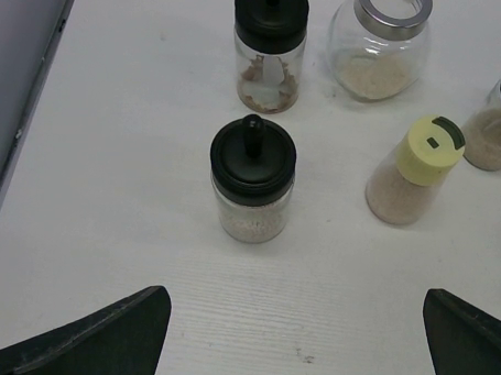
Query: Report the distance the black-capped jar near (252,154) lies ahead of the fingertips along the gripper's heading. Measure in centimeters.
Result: Roughly 15.5 cm.
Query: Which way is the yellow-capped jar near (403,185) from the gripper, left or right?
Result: Right.
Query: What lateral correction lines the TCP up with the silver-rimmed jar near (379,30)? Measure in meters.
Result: Right: 0.062 m.
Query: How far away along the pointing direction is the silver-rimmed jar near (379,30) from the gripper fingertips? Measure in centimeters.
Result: Roughly 30.0 cm.
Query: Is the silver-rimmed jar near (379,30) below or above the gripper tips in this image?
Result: Above.
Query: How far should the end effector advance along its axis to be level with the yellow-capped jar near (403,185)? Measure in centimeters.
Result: Roughly 18.4 cm.
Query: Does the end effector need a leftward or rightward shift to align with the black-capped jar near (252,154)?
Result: Left.
